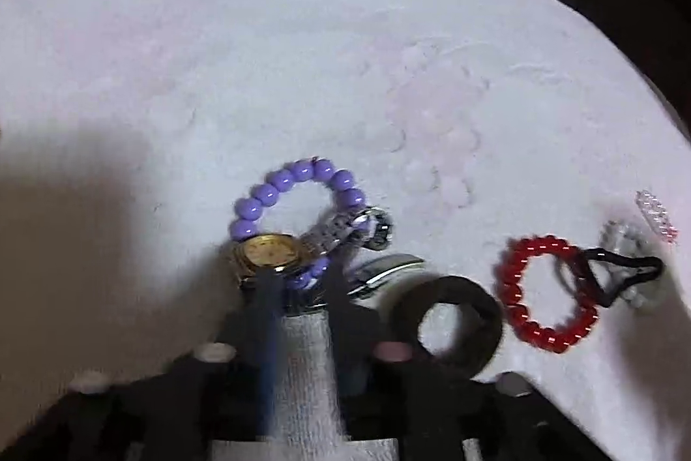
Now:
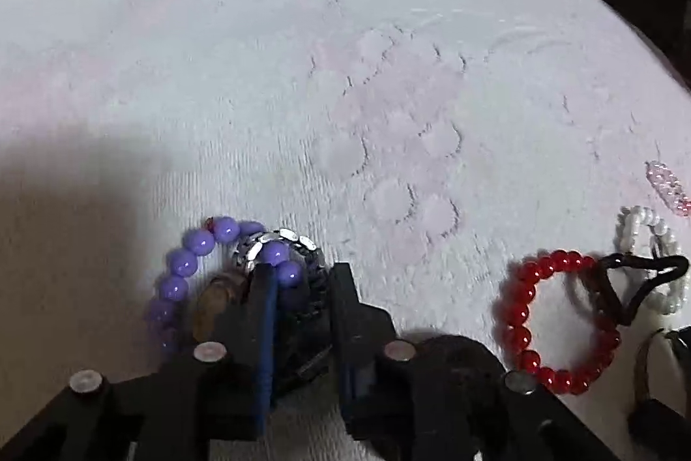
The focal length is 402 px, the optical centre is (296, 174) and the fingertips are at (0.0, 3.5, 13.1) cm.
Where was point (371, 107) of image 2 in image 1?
[409, 105]
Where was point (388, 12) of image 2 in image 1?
[427, 33]
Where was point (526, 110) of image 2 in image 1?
[537, 127]
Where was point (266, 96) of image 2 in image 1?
[325, 84]
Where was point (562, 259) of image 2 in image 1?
[552, 243]
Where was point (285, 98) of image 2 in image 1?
[337, 88]
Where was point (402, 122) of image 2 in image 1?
[433, 119]
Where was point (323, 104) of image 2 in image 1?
[369, 97]
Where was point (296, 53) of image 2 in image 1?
[347, 54]
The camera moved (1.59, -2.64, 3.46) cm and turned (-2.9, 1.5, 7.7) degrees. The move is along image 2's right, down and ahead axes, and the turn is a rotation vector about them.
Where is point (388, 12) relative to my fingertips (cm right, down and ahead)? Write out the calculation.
Same point in image 1: (427, 33)
Lens distortion: too large to triangulate
Depth by eye ~ 23.5 cm
Right of the camera ~ 5.8 cm
Down from the camera ~ -10.3 cm
Offset = (right, down, depth) - fingertips = (5.8, -10.3, 23.5) - (0.0, 3.5, 13.1) = (5.8, -13.8, 10.4) cm
Between the fingers? no
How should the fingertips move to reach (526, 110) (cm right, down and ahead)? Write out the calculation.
Same point in image 1: (537, 127)
Lens distortion: too large to triangulate
Depth by eye ~ 19.9 cm
Right of the camera ~ 13.0 cm
Down from the camera ~ -3.6 cm
Offset = (right, down, depth) - fingertips = (13.0, -3.6, 19.9) - (0.0, 3.5, 13.1) = (13.0, -7.1, 6.8) cm
Between the fingers? no
